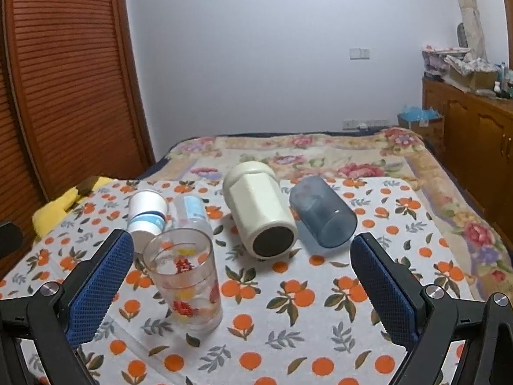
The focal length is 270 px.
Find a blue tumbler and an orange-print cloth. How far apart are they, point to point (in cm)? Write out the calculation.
Blue tumbler: pixel (328, 218), depth ≈ 32.7 cm
Orange-print cloth: pixel (299, 357), depth ≈ 20.4 cm
Offset across the image ≈ 12.7 cm
Depth offset = 32.7 − 20.4 = 12.3 cm
Straight-line distance = √(offset across the image² + depth offset²) = √(12.7² + 12.3²) = 17.7 cm
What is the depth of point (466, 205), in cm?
68.8
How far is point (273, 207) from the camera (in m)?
0.336
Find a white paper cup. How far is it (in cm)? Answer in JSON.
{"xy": [147, 204], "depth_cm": 39.5}
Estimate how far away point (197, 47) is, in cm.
219.4
